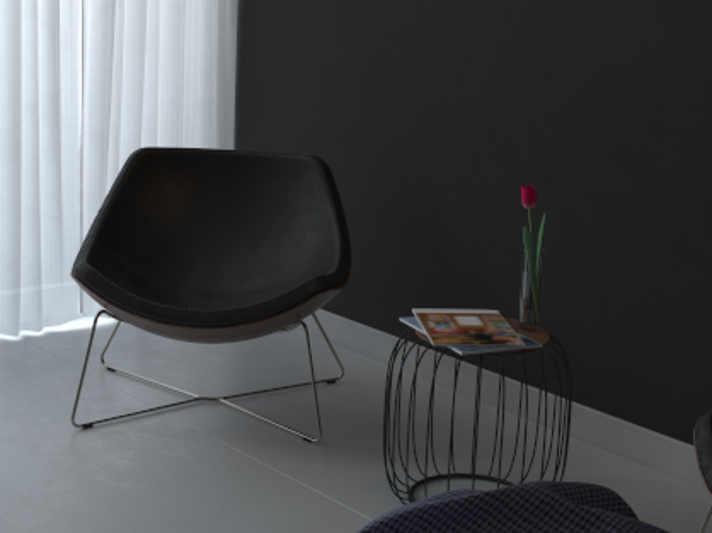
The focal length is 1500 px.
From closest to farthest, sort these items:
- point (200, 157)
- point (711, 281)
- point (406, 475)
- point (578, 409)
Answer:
point (406, 475) < point (711, 281) < point (578, 409) < point (200, 157)

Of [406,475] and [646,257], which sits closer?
[406,475]

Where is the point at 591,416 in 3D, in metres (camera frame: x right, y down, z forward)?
(0.65, 0.41, 4.18)

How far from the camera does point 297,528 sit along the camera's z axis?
354 cm

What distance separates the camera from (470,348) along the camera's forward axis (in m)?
3.50

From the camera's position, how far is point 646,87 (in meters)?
3.91

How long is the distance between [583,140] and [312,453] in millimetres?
1117

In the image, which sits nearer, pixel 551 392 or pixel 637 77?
pixel 637 77

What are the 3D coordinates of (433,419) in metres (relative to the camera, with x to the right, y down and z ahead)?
(0.22, 0.44, 4.34)

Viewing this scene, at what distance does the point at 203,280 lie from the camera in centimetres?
445

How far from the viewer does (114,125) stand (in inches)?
197

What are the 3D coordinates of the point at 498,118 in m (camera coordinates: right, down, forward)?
(0.41, -0.43, 4.34)

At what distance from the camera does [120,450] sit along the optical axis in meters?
3.98

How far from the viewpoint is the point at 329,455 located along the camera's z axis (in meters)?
4.02

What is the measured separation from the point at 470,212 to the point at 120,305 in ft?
3.66

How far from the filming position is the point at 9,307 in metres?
4.88

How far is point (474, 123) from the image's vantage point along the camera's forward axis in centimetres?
441

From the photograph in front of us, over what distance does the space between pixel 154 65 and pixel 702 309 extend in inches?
83.0

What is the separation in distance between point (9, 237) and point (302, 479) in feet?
5.02

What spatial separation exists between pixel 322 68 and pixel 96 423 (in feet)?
4.79

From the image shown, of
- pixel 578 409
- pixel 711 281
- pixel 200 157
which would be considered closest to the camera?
pixel 711 281

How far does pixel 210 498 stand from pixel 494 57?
1.52m
